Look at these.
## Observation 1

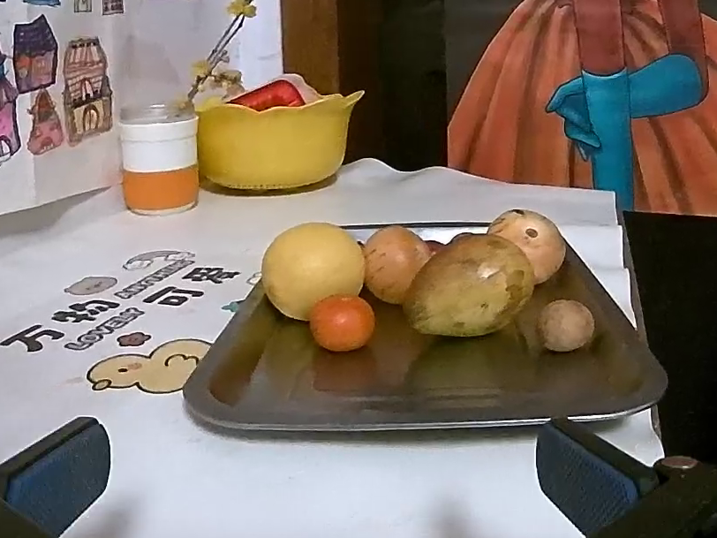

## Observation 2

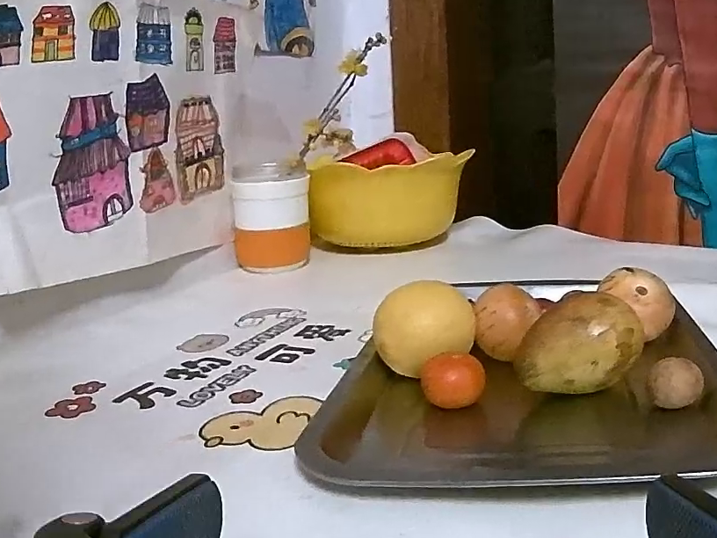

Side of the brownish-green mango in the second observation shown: right.
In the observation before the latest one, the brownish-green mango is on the right.
